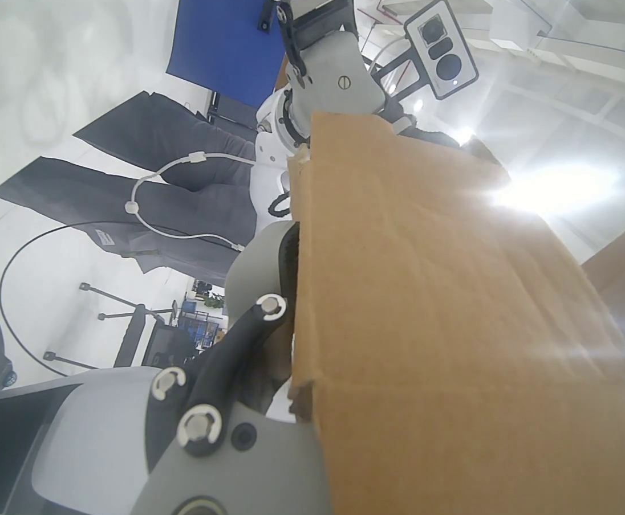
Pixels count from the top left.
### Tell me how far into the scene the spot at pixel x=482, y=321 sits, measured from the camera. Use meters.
0.07

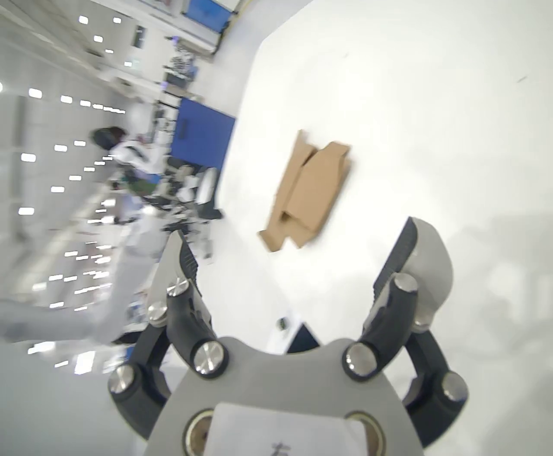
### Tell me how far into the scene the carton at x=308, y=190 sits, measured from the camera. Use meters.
0.33

